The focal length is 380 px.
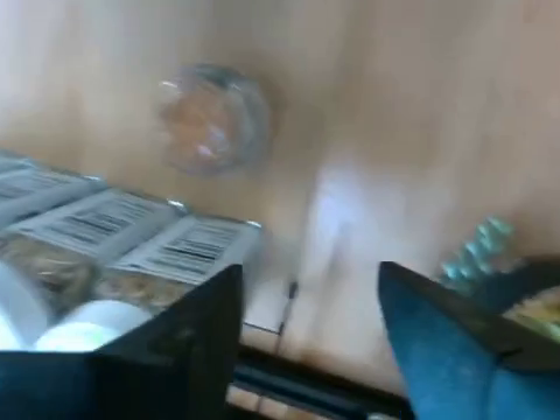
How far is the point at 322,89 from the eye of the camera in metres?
0.211

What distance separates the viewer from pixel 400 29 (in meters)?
0.196

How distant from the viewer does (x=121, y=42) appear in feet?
0.591

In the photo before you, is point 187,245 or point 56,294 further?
point 187,245

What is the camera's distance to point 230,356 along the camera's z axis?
0.289ft

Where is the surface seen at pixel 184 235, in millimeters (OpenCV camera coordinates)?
(-45, 12, 179)

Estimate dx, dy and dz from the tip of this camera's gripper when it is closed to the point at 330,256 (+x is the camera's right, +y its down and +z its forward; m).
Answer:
(0.023, 0.009, 0.126)

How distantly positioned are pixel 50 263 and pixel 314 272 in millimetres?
154

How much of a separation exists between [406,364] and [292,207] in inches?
5.89

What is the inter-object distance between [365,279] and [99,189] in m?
0.162

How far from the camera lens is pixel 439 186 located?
0.699ft

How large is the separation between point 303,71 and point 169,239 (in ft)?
0.382

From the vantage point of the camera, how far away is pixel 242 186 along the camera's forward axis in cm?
23.2

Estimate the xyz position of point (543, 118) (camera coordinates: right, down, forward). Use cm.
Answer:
(13.5, -4.7, 19.5)

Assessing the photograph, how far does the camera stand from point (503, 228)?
21.1cm

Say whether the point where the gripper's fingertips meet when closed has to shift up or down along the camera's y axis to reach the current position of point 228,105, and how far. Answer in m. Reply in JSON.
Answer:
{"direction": "up", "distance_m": 0.069}

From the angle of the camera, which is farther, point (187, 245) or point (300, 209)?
point (300, 209)

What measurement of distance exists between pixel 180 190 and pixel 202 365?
0.165m

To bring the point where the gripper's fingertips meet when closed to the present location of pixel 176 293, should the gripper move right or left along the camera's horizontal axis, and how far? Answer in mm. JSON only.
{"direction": "left", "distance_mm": 43}

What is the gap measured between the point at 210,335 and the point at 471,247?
18.8 cm

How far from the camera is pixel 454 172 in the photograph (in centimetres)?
21.0

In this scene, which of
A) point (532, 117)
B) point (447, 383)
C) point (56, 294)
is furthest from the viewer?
point (532, 117)

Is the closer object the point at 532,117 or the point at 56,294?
the point at 56,294

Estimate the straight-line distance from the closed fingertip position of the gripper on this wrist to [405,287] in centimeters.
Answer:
3.0

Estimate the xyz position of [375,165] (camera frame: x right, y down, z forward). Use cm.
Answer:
(5.4, -2.6, 21.7)

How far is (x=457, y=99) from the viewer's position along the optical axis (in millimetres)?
200

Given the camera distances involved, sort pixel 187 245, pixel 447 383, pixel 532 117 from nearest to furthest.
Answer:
1. pixel 447 383
2. pixel 187 245
3. pixel 532 117
